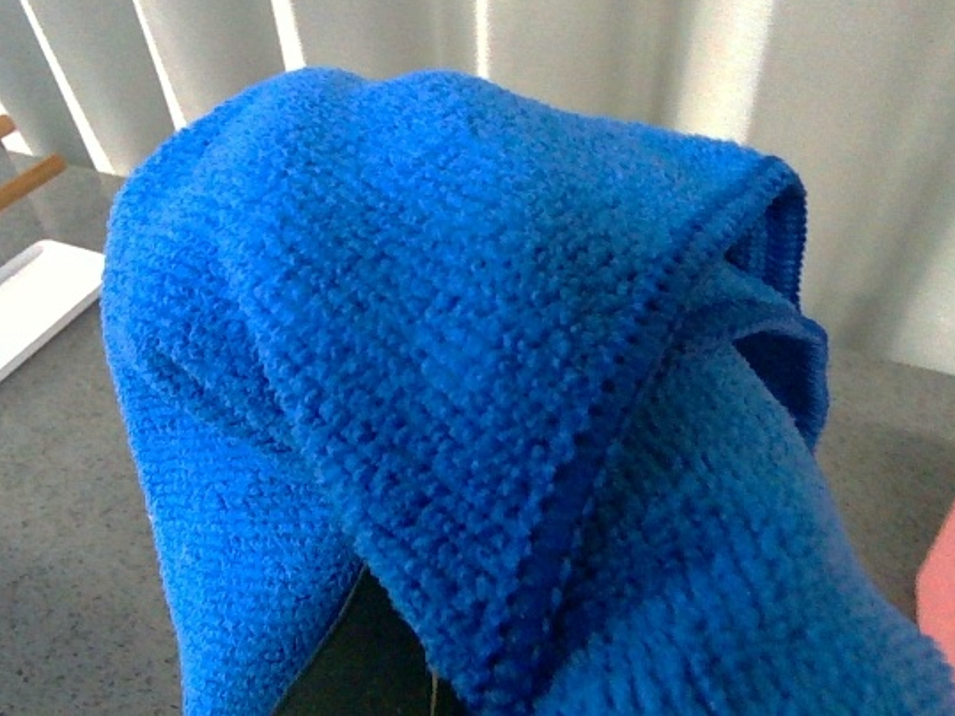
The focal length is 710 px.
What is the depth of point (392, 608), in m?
0.062
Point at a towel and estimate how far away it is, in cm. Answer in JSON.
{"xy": [504, 399], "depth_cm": 6.2}
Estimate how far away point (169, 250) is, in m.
0.082
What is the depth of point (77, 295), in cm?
59.7
